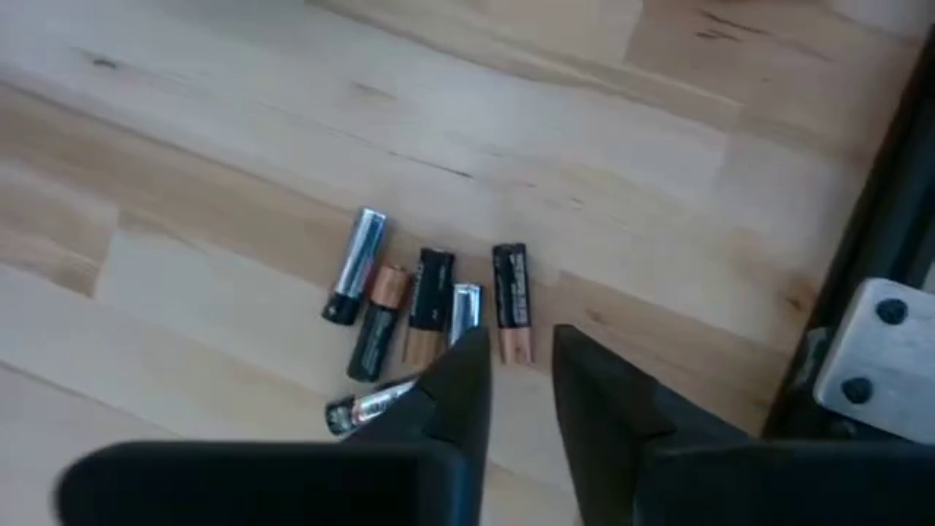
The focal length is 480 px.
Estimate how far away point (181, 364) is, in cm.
21.3
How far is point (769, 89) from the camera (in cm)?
18.8
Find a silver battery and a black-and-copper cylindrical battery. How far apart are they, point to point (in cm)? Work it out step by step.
Silver battery: pixel (469, 291), depth ≈ 19.0 cm
Black-and-copper cylindrical battery: pixel (390, 282), depth ≈ 19.2 cm
Difference in the image plane ≈ 3.2 cm
Depth difference = 19.2 − 19.0 = 0.2 cm
Total distance = √(difference in the image plane² + depth difference²) = √(3.2² + 0.2²) = 3.2 cm
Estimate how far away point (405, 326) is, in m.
0.201
